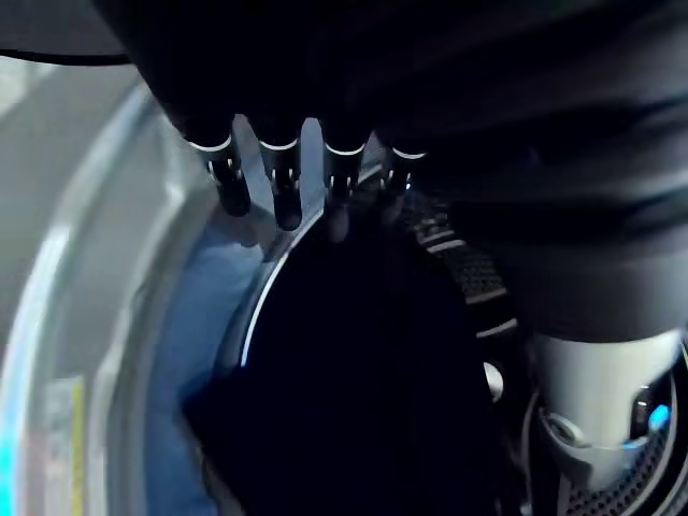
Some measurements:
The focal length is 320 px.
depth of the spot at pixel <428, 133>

67 millimetres.

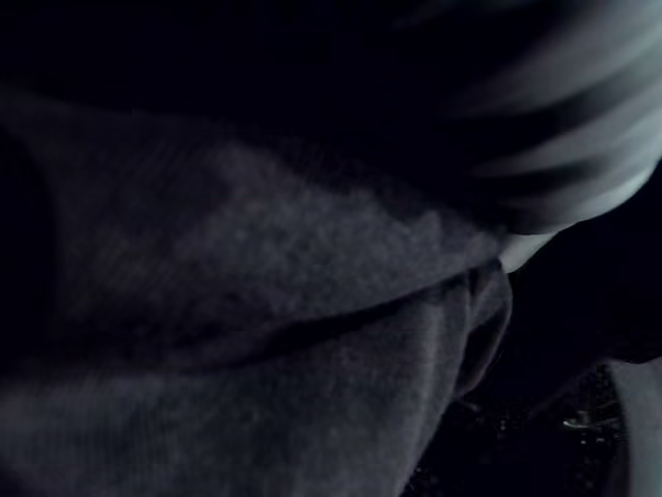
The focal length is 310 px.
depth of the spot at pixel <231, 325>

68 millimetres.

